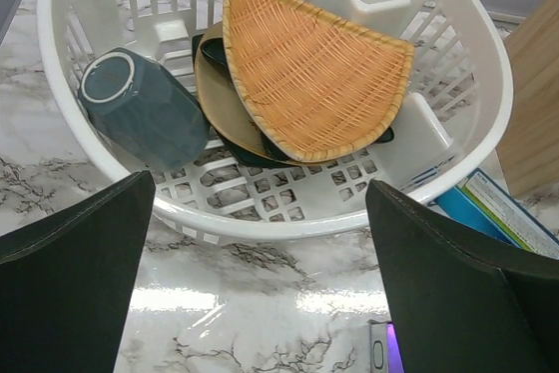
If the column index for the dark teal cup were accidentally copied from the orange woven wedge, would it be too small or too large, with columns numbered left to right? -> too large
Which way would a fan aimed from the orange woven wedge at the dark teal cup push the air, left or right as seen by the camera? -> left
